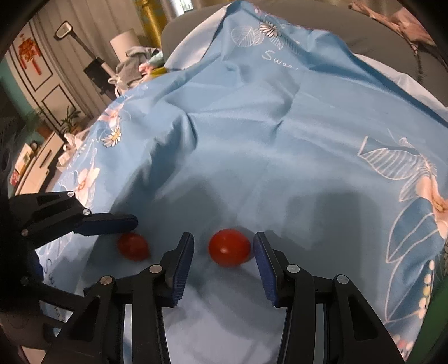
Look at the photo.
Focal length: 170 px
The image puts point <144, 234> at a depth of 15 cm.
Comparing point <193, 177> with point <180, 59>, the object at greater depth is point <180, 59>.
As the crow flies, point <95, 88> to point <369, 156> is 200 cm.
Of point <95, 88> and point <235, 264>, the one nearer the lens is point <235, 264>.
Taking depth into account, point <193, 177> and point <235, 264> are 10 cm apart.
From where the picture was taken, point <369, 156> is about 11 cm away.
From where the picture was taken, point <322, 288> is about 6 cm away.
